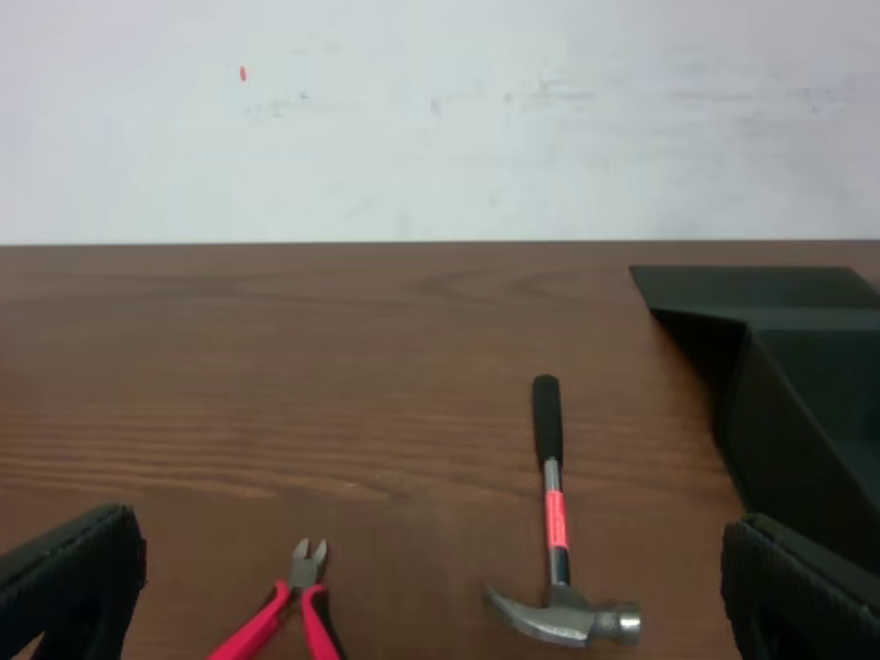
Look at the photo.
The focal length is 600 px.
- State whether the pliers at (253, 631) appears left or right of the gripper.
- Relative to my fingers, the pliers at (253, 631) is on my left.
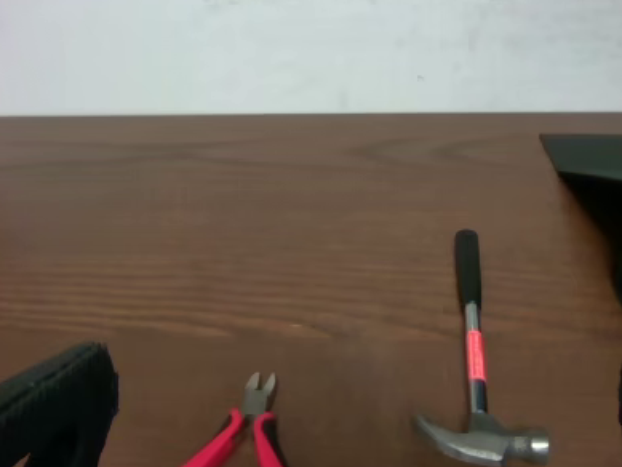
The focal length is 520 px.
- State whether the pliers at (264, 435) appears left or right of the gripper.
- Relative to my fingers, the pliers at (264, 435) is on my left.
